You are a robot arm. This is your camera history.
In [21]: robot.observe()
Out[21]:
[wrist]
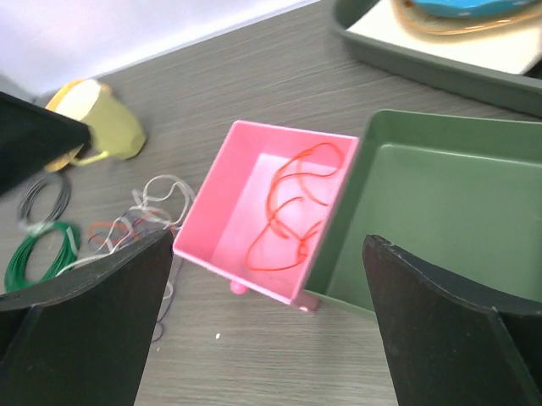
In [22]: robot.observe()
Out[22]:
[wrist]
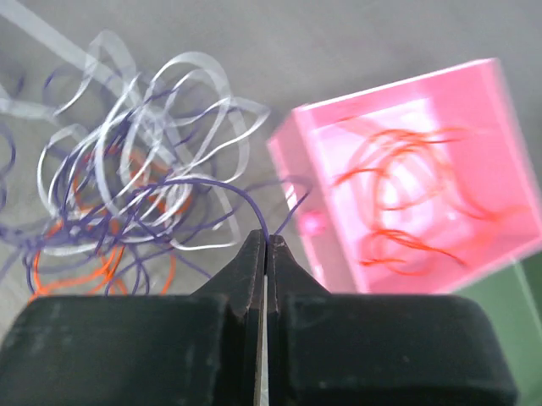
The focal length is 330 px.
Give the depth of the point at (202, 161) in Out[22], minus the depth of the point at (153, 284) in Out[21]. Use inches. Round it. 5 inches
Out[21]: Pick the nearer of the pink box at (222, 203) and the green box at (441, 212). The green box
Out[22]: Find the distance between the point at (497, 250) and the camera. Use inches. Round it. 10 inches
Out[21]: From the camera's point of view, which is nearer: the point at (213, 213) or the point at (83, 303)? The point at (83, 303)
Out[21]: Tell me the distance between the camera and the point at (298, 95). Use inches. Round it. 18 inches
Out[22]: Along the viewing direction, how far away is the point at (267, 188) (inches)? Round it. 11 inches
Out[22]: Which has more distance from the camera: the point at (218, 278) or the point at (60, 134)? The point at (60, 134)
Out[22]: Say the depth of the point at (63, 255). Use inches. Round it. 9 inches
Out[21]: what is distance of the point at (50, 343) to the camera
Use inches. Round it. 3 inches
